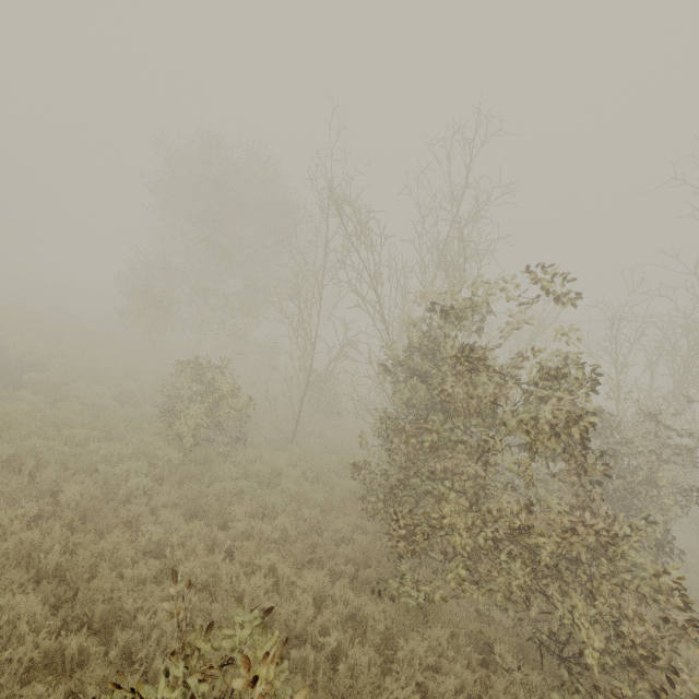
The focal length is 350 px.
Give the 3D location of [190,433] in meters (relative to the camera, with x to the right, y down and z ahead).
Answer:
(-4.69, 2.47, 10.31)

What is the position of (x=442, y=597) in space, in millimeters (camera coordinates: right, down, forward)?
(1433, 3813, 5363)

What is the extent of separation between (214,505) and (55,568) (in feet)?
8.64

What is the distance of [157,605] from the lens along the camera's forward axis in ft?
14.9

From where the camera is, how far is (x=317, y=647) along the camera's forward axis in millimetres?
5504

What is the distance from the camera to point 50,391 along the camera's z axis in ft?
36.5

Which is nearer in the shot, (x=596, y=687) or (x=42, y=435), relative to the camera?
(x=596, y=687)

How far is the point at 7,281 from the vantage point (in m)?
30.9

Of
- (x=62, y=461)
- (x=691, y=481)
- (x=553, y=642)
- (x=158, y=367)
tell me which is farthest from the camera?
(x=158, y=367)

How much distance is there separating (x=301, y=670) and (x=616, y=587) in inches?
188

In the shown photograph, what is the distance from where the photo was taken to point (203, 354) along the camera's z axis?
81.1ft

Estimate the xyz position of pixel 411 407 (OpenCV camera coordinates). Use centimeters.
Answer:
(148, 140, 840)

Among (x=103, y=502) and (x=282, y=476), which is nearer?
(x=103, y=502)

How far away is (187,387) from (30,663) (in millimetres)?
7331

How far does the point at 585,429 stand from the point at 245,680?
15.1 ft

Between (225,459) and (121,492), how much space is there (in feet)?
12.7

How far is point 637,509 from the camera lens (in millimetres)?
9031

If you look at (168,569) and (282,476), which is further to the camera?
(282,476)

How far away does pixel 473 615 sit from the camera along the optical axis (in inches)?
265

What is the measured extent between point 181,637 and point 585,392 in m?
5.86

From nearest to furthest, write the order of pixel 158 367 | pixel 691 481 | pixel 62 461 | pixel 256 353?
pixel 62 461 < pixel 691 481 < pixel 158 367 < pixel 256 353

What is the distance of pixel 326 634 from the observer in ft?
18.8

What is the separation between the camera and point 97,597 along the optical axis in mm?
4766
